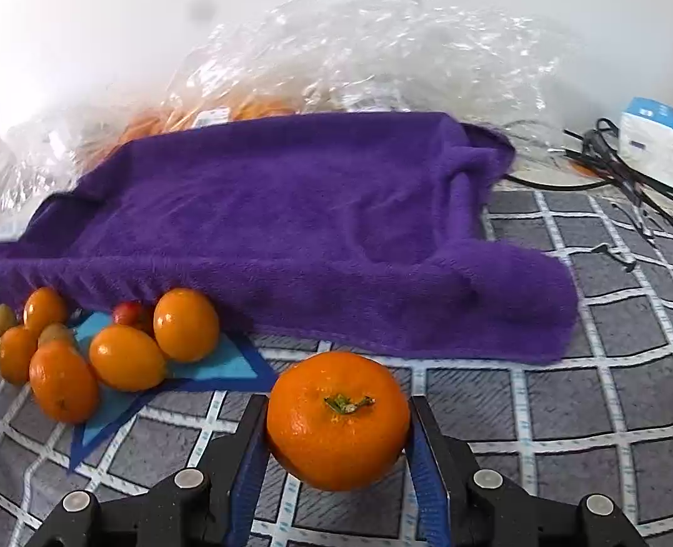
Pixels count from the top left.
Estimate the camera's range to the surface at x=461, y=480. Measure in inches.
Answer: 2.8
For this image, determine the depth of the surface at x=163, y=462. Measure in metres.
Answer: 0.133
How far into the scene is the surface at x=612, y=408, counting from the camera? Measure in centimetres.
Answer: 12.1
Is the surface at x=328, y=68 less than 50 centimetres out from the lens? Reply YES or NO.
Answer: YES
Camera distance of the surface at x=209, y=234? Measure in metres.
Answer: 0.249
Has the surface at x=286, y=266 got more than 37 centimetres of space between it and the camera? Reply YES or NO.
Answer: NO
